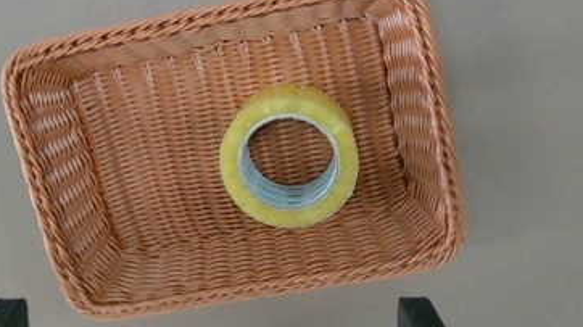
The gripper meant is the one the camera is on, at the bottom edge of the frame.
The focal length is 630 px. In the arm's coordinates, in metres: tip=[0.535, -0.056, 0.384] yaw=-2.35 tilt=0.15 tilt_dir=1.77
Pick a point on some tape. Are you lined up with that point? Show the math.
Tape: at (269, 202)
Going straight down, the gripper lands at: (280, 55)
Offset right in the picture: about -0.008 m
Offset up in the picture: about -0.116 m
Picture right, in the arm's axes = (cos(yaw), sin(yaw)) = (cos(-2.35), sin(-2.35)) = (-0.703, -0.711)
Picture up, in the arm's axes = (-sin(yaw), cos(yaw)) = (0.711, -0.703)
Move = offset right * picture right + offset up * picture up = -0.008 * (-0.703, -0.711) + (-0.116) * (0.711, -0.703) = (-0.077, 0.087) m
Goal = tip + move = (0.535, -0.056) + (-0.077, 0.087) = (0.458, 0.031) m
Length of the move = sqrt((-0.077)^2 + 0.087^2) = 0.116 m
Lined up (within 0.02 m)? 0.116 >= 0.02, so no
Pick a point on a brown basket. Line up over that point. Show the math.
Brown basket: at (123, 110)
Going straight down, the gripper lands at: (280, 55)
Offset right in the picture: about -0.140 m
Offset up in the picture: about -0.049 m
Picture right, in the arm's axes = (cos(yaw), sin(yaw)) = (cos(-2.35), sin(-2.35)) = (-0.703, -0.711)
Picture up, in the arm's axes = (-sin(yaw), cos(yaw)) = (0.711, -0.703)
Move = offset right * picture right + offset up * picture up = -0.140 * (-0.703, -0.711) + (-0.049) * (0.711, -0.703) = (0.064, 0.134) m
Goal = tip + move = (0.535, -0.056) + (0.064, 0.134) = (0.599, 0.078) m
Length of the move = sqrt(0.064^2 + 0.134^2) = 0.148 m
Lined up to begin with (within 0.02 m)? 0.148 >= 0.02, so no
